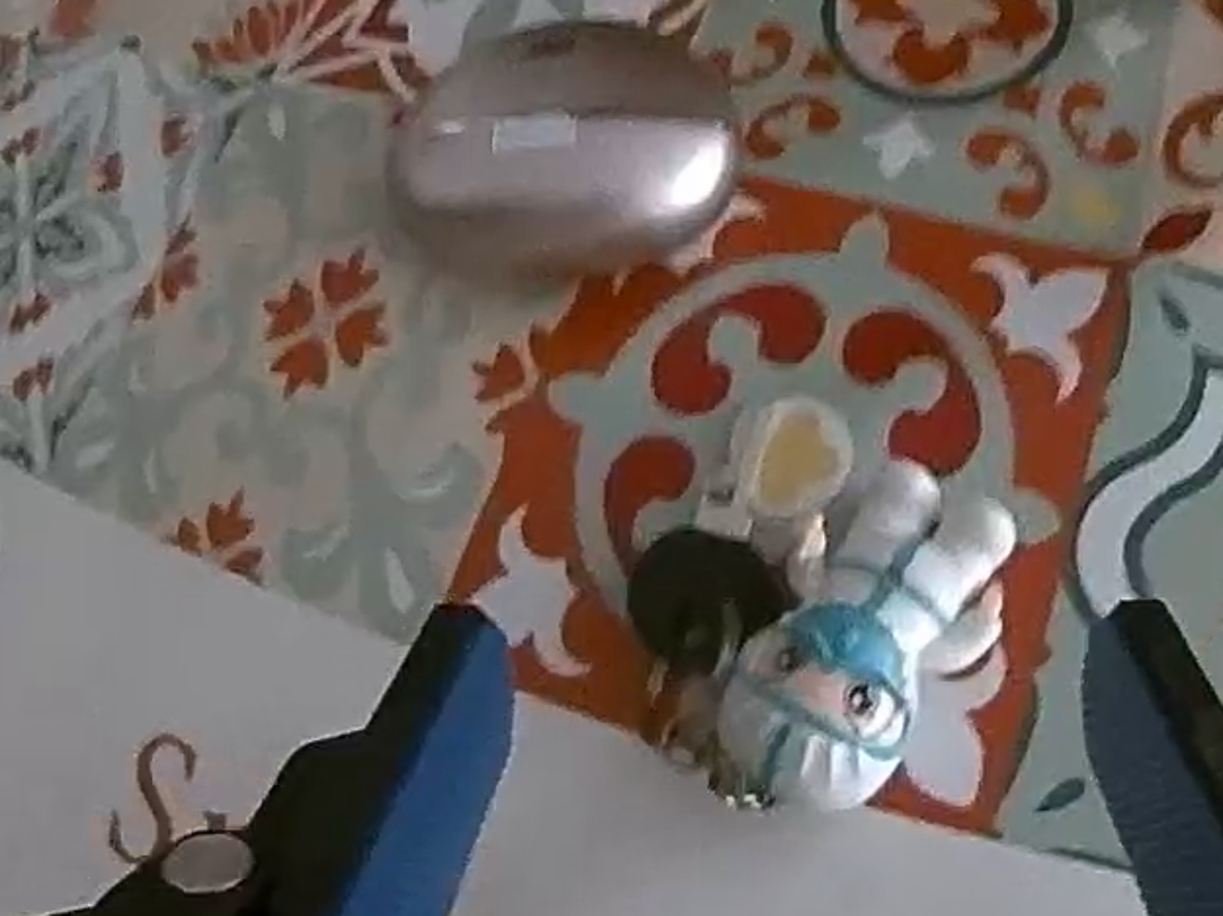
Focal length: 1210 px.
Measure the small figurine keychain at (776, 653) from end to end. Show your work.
Actual size ~ 5.4 cm
Edge pixels: (694, 765), (917, 466)
Apparent size = sqrt((917 - 694)**2 + (765 - 466)**2) = 373 px
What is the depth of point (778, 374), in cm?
20.2
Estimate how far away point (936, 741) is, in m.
0.170
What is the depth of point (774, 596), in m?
0.175
